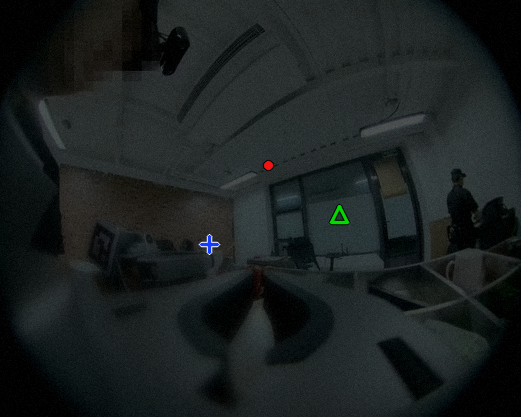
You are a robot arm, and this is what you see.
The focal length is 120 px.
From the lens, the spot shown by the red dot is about 323 centimeters away.
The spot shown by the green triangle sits 259 centimeters from the camera.
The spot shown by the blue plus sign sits 348 centimeters from the camera.
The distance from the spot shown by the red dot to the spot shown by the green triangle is 218 centimeters.
